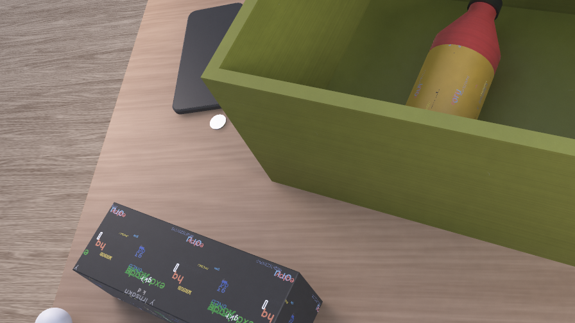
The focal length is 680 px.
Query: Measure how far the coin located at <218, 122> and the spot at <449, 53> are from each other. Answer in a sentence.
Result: I get 256 mm.
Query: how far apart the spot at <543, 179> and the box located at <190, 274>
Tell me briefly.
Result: About 284 mm apart.
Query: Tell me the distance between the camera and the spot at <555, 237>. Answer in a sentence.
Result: That's 506 mm.
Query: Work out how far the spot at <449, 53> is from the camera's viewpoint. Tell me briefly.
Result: Estimated at 596 mm.
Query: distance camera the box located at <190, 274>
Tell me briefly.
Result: About 558 mm from the camera.
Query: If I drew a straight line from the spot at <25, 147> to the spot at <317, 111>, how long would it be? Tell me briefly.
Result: Straight line: 1772 mm.
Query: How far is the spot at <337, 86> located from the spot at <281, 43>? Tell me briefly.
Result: Approximately 115 mm.
